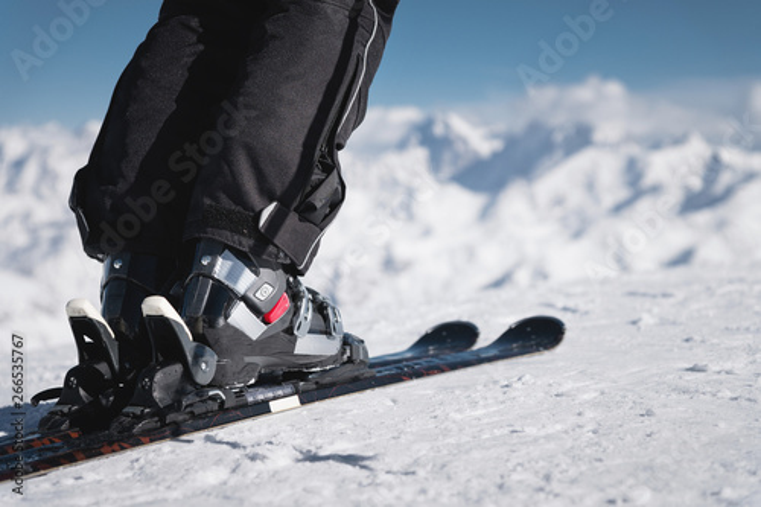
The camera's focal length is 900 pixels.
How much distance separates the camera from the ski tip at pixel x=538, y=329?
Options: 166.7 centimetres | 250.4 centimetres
166.7 centimetres
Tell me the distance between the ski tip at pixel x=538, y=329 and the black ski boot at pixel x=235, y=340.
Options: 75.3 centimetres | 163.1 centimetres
75.3 centimetres
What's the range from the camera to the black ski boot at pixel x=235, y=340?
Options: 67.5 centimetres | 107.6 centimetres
107.6 centimetres
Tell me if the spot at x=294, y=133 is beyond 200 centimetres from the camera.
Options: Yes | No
No
